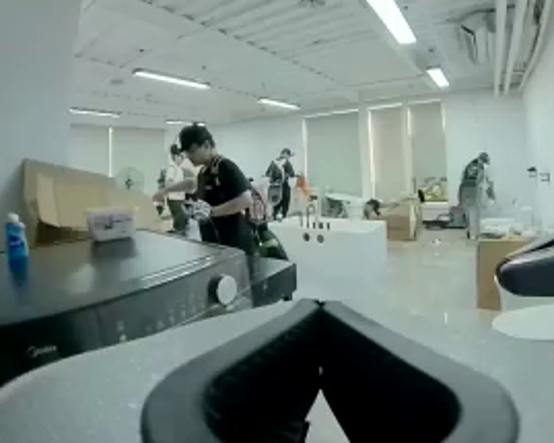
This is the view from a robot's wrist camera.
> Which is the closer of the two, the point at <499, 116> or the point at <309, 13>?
point at <309, 13>
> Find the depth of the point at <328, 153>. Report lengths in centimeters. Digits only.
518
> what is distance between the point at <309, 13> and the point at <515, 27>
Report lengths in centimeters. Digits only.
205
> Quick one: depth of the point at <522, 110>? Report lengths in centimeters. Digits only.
355
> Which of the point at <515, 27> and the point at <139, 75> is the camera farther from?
point at <139, 75>
